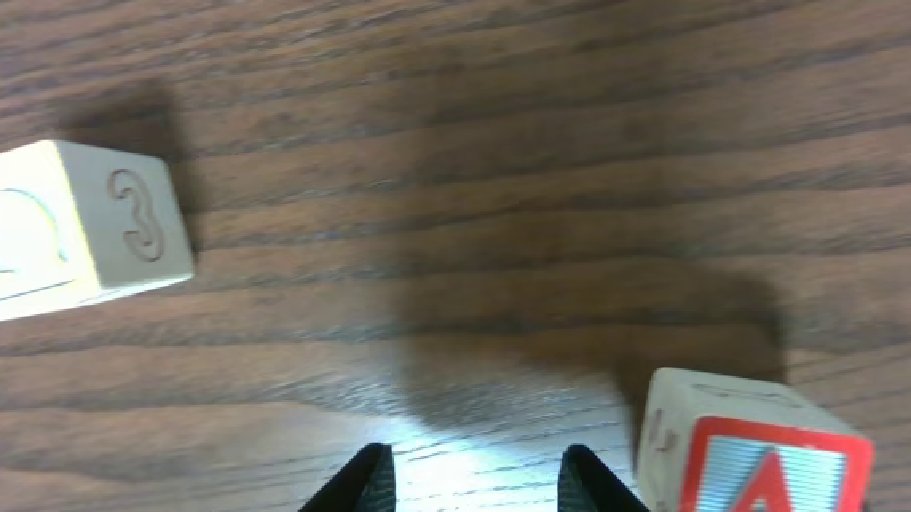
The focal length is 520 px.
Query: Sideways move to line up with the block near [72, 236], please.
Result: 7.4 cm to the left.
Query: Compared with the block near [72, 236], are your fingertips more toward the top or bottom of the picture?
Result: Bottom.
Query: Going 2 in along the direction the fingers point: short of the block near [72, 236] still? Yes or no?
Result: no
